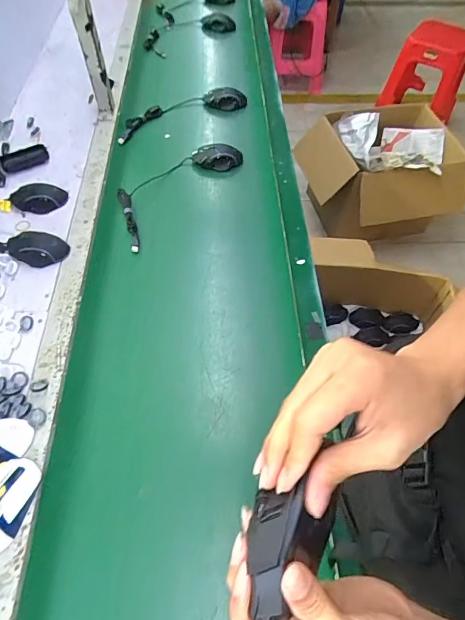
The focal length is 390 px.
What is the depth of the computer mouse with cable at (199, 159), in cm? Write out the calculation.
Edges: (130, 249), (242, 153)
Real span ≈ 33.0 cm
Span in pixels = √((242 - 130)² + (249 - 153)²) = 148 px
Depth = focal length · real span / span in pixels = 390 · 33.0 / 148 = 87.0 cm
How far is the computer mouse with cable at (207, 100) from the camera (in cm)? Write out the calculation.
Edges: (118, 137), (247, 99)
Real span ≈ 35.6 cm
Span in pixels = √((247 - 118)² + (137 - 99)²) = 134 px
Depth = focal length · real span / span in pixels = 390 · 35.6 / 134 = 103.6 cm
